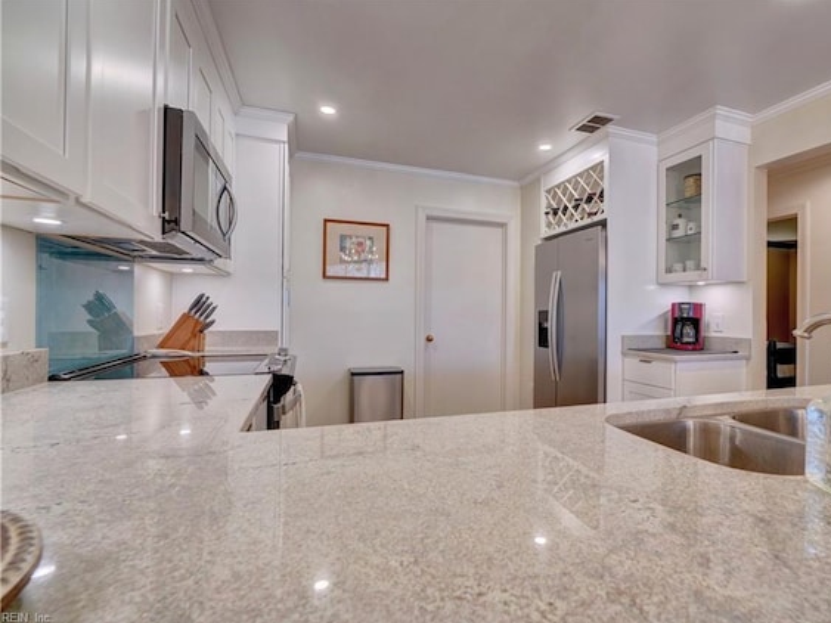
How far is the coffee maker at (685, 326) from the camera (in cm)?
297.1
